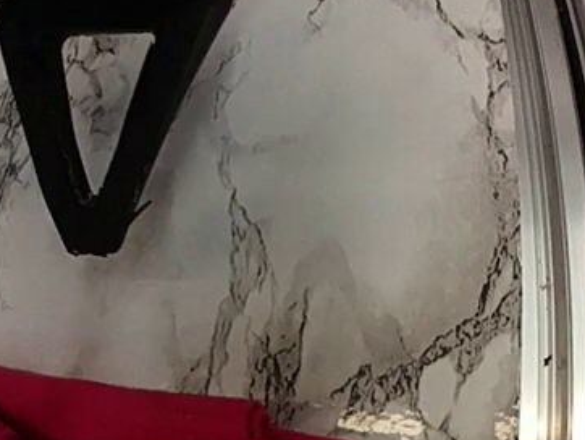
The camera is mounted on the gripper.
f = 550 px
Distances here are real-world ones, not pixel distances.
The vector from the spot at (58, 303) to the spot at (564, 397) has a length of 16.2 centimetres.
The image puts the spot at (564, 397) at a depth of 12.2 centimetres.
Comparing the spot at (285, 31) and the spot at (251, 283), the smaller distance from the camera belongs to the spot at (251, 283).
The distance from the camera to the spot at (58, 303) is 17.7 centimetres.
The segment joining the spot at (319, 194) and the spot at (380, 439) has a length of 7.2 centimetres.
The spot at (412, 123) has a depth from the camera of 16.2 centimetres.
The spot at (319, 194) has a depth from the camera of 16.2 centimetres.
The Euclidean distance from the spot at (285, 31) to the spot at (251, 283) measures 9.3 centimetres.
